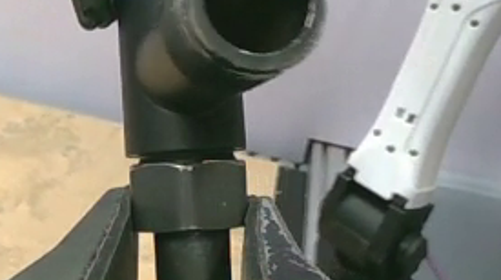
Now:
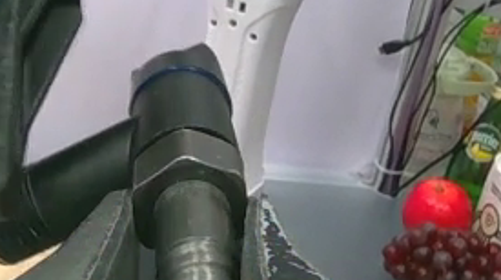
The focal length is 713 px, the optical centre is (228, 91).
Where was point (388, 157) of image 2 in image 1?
out of view
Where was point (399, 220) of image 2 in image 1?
out of view
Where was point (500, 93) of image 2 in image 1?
out of view
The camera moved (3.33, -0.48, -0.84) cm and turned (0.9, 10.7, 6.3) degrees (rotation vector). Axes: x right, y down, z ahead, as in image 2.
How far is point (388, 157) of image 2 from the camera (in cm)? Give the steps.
Match in image 1: out of view, so can't triangulate
Depth: about 92.1 cm
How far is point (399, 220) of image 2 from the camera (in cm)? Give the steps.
Match in image 1: out of view, so can't triangulate
Depth: about 86.6 cm
